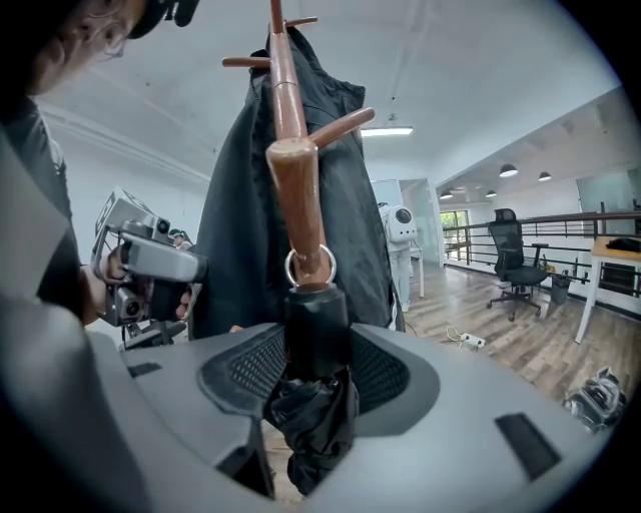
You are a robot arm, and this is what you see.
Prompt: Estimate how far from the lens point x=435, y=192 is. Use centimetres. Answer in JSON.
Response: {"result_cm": 313.3}

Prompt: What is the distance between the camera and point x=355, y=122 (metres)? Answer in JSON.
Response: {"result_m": 0.126}

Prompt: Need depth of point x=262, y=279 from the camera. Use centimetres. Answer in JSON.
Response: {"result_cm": 16.0}

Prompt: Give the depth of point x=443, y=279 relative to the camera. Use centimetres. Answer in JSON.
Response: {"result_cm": 262.9}

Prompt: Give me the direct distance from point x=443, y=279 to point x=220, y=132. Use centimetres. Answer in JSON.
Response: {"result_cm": 561.2}

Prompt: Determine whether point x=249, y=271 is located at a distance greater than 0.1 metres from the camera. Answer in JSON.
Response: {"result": true}

